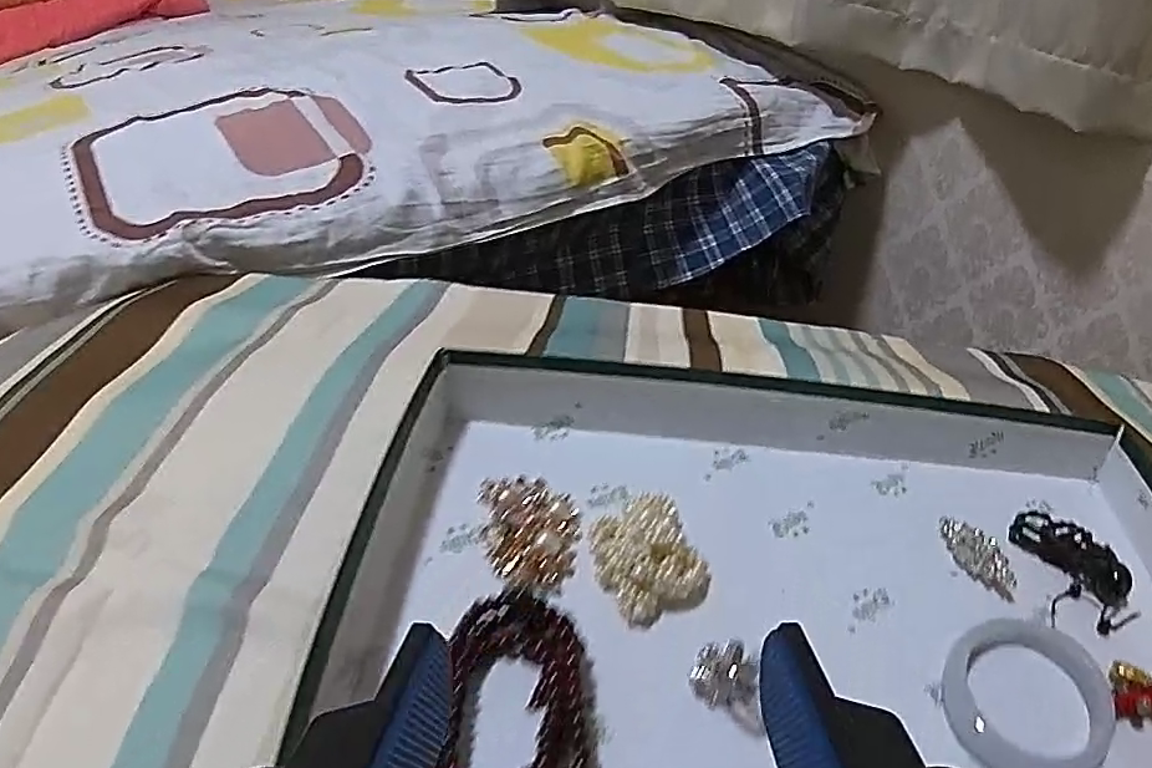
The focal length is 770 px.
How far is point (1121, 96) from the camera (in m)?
0.623
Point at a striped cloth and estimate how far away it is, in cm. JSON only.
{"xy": [23, 621], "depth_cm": 21.4}
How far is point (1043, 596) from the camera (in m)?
0.275
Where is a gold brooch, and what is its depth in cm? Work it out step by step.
Pixel: (526, 528)
Endpoints: (482, 535), (580, 535)
Size in the image = 580 - 482 = 98 px
Real size ~ 3.6 cm
Distance = focal length * real size / size in the image = 770 * 3.6 / 98 = 28.3 cm
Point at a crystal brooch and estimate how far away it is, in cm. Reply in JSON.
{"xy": [977, 553], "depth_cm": 29.0}
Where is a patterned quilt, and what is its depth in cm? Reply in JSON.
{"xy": [209, 161], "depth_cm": 53.9}
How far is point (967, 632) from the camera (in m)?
0.247
